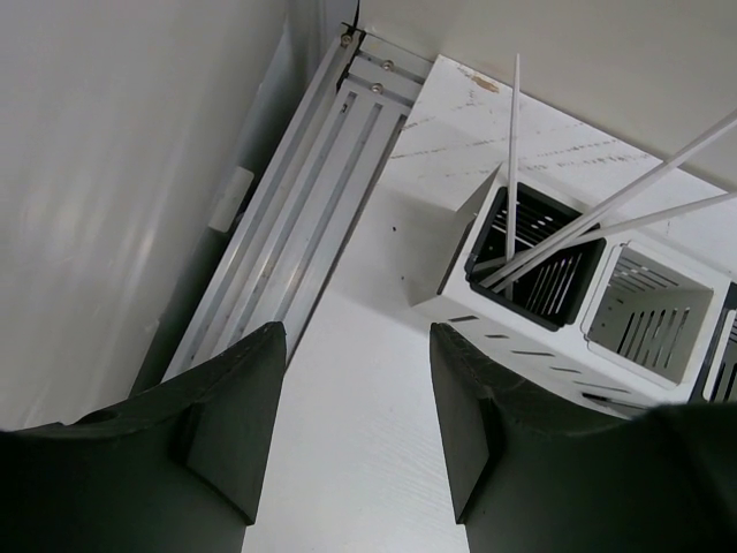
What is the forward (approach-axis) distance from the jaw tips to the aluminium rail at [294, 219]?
256 mm
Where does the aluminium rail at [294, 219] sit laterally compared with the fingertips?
left: 72 mm
